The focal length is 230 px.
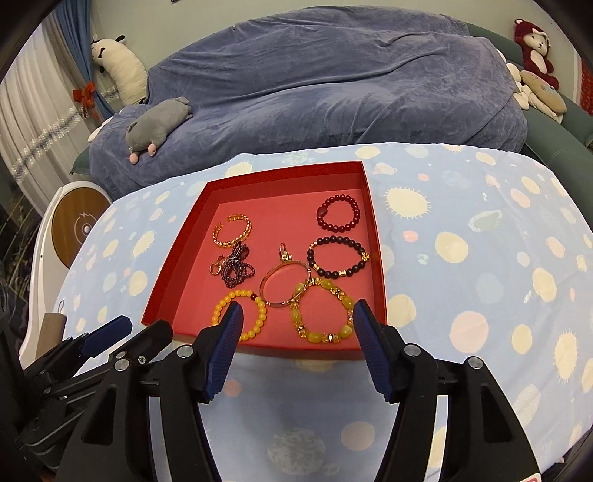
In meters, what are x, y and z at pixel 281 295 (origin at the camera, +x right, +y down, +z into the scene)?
(-0.018, 0.050, 0.246)

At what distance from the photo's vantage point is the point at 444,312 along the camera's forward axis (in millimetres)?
191

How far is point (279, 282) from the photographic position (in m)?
0.256

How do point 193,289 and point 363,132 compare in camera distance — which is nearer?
point 193,289

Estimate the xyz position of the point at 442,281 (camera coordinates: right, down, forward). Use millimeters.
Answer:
(157, 34, 212)

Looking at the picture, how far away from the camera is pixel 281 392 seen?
0.597 ft

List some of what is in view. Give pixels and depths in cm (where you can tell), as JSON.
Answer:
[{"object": "yellow bracelet", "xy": [262, 315]}, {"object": "red tray", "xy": [374, 241], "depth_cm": 21.9}]

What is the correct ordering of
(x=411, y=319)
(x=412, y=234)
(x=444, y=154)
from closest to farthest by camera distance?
1. (x=411, y=319)
2. (x=412, y=234)
3. (x=444, y=154)

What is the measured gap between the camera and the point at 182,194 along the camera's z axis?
43.8 centimetres

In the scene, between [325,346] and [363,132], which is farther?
[363,132]

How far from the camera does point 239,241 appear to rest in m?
0.294

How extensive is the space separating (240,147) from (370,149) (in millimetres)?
595

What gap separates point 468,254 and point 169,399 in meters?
0.301

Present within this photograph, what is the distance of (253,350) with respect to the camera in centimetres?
18.5

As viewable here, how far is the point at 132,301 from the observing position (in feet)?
0.932

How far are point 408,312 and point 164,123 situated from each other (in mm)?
1217

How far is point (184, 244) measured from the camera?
0.930 ft

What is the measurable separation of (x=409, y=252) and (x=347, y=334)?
0.120 meters
